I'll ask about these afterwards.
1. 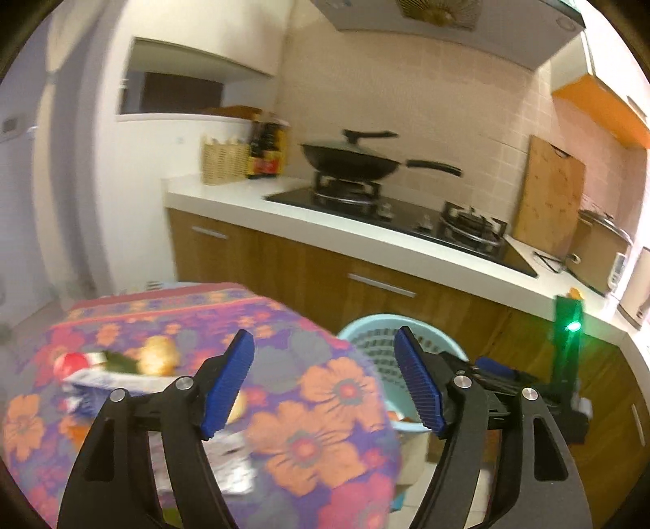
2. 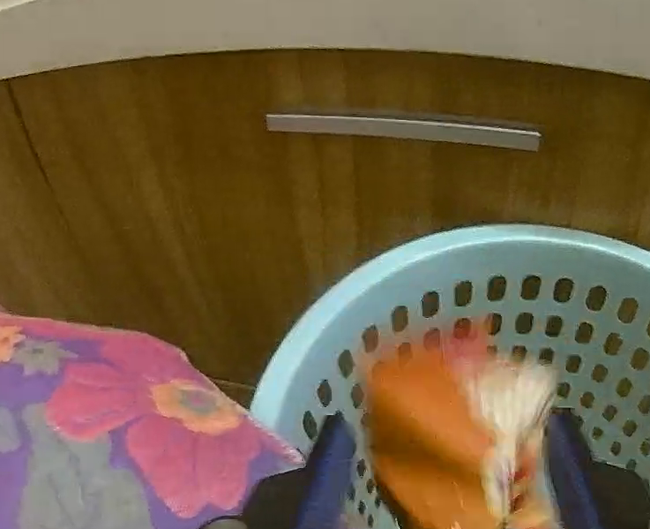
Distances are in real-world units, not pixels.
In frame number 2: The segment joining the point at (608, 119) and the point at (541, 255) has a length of 9.0 cm.
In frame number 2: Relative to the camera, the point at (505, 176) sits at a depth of 28.1 cm.
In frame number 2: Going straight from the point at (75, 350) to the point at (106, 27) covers 17.7 cm.
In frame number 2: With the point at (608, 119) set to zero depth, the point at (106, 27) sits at 3.8 cm.
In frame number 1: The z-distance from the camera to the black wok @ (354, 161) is 63.0 cm.
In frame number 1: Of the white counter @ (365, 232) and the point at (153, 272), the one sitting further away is the point at (153, 272).
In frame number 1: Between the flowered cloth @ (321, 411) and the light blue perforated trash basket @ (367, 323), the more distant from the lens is the light blue perforated trash basket.
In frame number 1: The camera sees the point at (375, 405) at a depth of 27.0 cm.
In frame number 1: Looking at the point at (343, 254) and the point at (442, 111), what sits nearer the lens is the point at (343, 254).
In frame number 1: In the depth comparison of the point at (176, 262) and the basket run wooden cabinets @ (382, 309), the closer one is the basket run wooden cabinets @ (382, 309).
